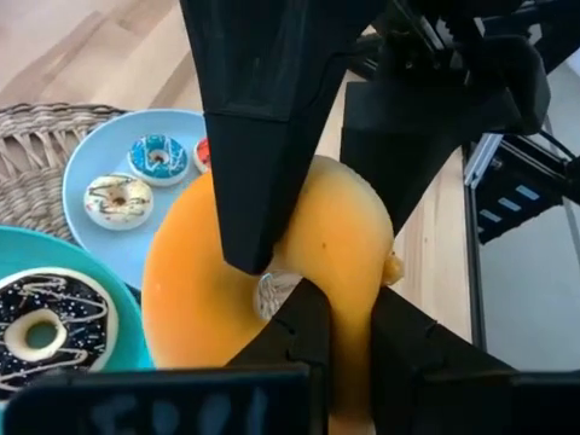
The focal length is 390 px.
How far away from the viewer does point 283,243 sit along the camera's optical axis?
0.099m

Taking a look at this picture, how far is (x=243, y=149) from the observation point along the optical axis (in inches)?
3.51

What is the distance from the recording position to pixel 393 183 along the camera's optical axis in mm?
138

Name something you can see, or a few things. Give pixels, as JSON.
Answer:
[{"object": "big donut", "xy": [283, 272]}]

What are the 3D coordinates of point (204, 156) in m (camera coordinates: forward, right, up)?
(0.356, -0.076, 0.055)

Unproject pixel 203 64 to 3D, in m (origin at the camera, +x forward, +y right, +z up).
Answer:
(0.085, -0.018, 0.033)

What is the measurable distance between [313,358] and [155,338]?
0.214ft

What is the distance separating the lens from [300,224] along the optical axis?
9.4cm

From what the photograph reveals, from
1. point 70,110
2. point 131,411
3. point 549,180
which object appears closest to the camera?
point 131,411

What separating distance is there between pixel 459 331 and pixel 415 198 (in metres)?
0.340

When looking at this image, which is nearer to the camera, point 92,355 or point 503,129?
point 503,129

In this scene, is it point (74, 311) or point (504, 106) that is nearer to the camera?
point (504, 106)

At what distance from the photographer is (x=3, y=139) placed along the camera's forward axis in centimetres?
31.1

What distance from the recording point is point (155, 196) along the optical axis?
330 mm

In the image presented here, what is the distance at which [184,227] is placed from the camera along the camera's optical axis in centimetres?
10.8

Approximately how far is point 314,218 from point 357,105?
76 millimetres

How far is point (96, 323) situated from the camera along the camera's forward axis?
0.243 meters

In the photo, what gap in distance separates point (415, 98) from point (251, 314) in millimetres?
94
